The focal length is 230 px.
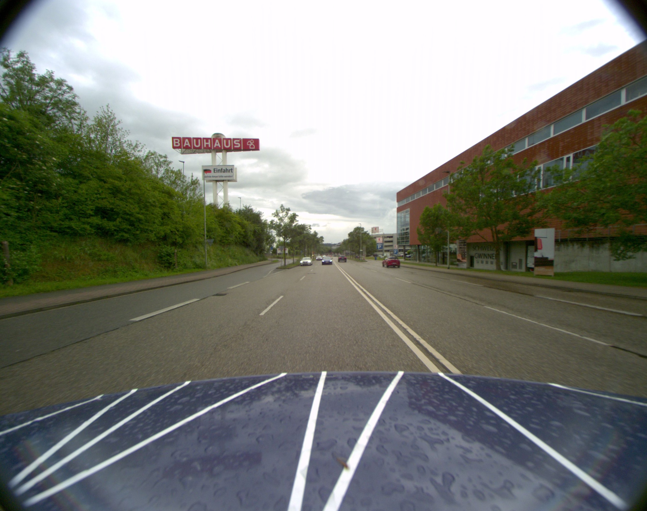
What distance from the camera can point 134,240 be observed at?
52.3ft

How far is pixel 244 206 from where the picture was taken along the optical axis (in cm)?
4887

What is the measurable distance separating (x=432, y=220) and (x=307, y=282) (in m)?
23.0

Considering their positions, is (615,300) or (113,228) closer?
(615,300)

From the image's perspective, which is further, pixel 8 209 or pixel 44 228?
pixel 44 228

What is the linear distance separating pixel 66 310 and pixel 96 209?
10111 millimetres

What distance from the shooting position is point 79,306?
306 inches

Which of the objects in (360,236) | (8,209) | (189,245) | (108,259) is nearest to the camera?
(8,209)

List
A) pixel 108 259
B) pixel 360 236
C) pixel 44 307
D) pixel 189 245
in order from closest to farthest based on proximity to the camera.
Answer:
pixel 44 307 < pixel 108 259 < pixel 189 245 < pixel 360 236

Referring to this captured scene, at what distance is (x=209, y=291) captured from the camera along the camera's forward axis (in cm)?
1139

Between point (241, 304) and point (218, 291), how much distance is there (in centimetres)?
419

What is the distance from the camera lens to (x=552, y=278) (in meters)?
13.8

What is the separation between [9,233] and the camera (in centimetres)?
1000

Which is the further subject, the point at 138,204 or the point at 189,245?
the point at 189,245

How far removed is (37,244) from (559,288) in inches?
976

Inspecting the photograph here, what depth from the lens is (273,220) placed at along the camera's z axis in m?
29.4

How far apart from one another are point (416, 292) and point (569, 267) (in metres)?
18.9

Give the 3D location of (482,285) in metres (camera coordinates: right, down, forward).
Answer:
(8.85, 1.51, 12.70)

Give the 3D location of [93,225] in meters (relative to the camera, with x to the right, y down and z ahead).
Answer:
(-13.63, -1.92, 13.38)

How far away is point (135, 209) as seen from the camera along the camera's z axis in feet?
51.0

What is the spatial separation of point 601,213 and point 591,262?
11755 mm

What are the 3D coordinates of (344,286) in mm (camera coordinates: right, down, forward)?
(1006, 1472, 11904)

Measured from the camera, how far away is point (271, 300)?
348 inches
